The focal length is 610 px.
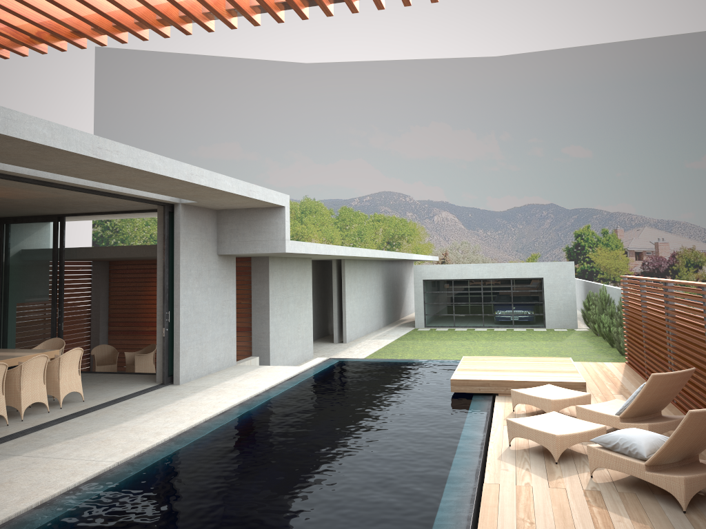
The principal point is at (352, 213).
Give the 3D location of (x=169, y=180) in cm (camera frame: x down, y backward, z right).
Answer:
(-46, -837, -252)

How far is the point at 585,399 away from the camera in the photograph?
797 centimetres

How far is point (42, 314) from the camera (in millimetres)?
12649

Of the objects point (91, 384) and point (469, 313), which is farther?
point (469, 313)

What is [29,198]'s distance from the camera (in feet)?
32.9

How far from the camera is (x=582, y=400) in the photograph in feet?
26.1

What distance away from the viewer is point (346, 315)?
21724mm

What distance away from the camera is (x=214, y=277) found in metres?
12.3

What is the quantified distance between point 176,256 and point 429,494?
712 cm

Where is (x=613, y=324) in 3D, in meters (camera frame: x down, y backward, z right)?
(3.44, -18.90, 8.09)

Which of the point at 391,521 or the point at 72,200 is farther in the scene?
the point at 72,200

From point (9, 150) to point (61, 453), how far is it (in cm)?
342

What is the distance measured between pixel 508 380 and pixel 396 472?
3873 millimetres

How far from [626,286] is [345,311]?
11281 millimetres

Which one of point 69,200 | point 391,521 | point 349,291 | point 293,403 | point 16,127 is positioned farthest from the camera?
point 349,291

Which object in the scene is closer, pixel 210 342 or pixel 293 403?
pixel 293 403

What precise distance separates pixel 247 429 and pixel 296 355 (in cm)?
894

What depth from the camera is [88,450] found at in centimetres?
695

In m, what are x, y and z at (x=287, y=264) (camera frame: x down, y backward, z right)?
(1.38, -16.29, -1.76)

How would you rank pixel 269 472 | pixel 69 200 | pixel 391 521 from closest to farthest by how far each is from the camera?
pixel 391 521, pixel 269 472, pixel 69 200

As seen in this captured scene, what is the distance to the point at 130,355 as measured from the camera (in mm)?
14508

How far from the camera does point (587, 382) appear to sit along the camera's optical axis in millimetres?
10260

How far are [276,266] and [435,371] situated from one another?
5.46m
